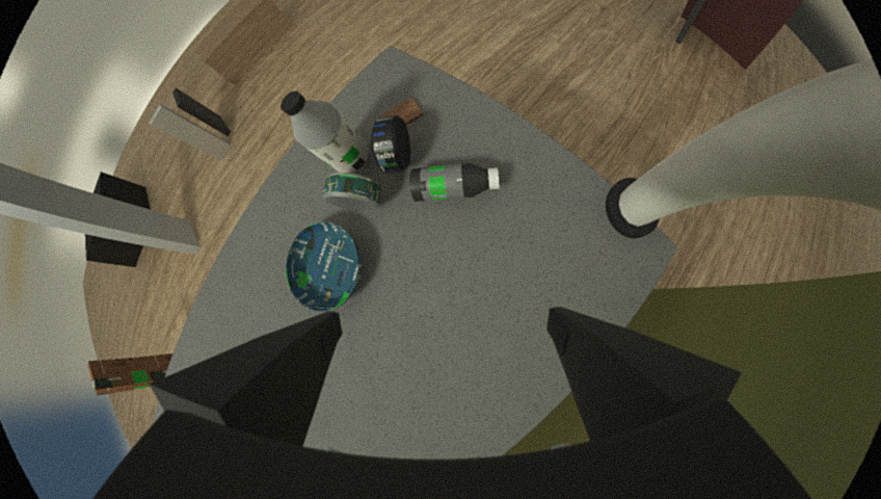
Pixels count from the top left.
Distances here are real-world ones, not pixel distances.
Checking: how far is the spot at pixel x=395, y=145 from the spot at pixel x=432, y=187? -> 8 centimetres
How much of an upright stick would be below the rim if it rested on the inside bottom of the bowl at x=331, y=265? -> 3 centimetres
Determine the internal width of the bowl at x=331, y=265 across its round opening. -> 13 centimetres
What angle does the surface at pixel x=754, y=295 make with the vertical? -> 0°
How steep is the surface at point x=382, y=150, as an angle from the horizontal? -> 39°
